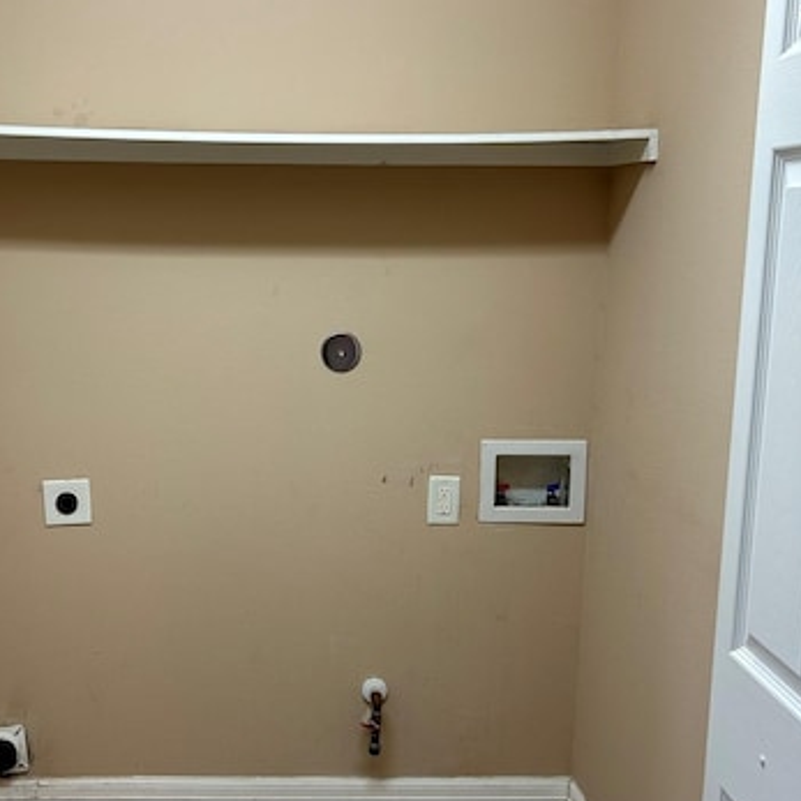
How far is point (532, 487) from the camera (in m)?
2.38
